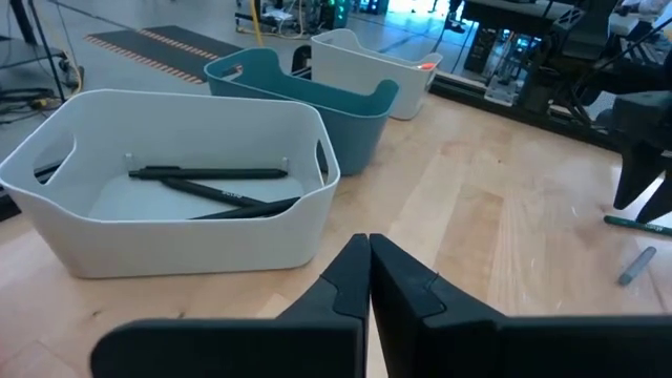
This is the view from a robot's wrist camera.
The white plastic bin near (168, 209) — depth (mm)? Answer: around 283 millimetres
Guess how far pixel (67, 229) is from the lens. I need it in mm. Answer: around 192 millimetres
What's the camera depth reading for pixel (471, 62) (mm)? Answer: around 3216 millimetres
